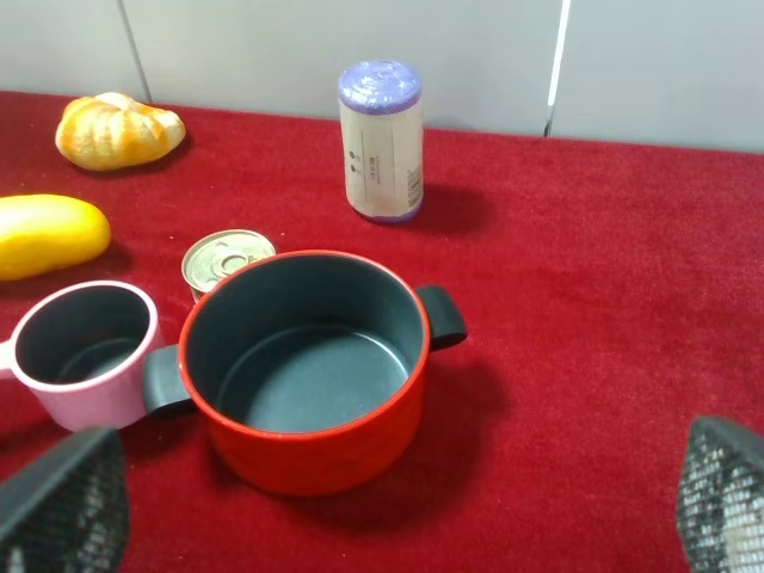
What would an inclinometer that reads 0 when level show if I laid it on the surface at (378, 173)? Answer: about 89 deg
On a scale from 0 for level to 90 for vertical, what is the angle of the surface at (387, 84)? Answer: about 6 deg
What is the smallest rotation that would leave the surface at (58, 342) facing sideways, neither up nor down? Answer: about 9 deg
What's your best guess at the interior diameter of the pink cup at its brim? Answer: about 8 cm
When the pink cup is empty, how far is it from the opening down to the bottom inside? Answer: about 5 cm
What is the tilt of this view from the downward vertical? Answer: about 45 deg
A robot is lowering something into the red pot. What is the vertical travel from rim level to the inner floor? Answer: about 7 cm
